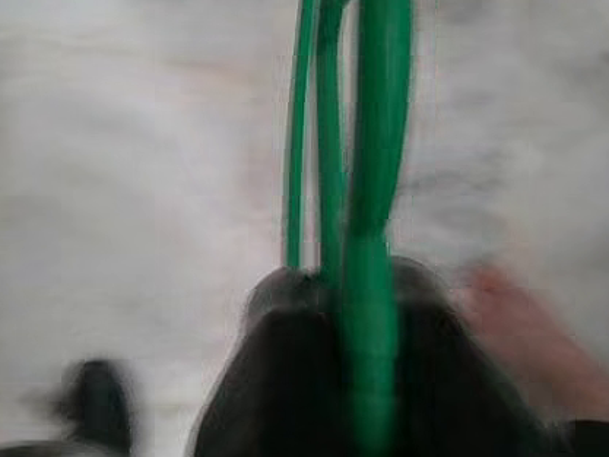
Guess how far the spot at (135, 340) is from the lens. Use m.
0.600 m.
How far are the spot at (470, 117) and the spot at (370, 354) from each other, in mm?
782 mm.
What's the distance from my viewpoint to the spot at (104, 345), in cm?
59.1 cm.
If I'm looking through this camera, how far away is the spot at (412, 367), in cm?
6.3 cm.
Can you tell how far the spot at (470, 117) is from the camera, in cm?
80.2 cm.
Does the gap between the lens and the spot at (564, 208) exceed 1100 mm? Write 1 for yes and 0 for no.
0
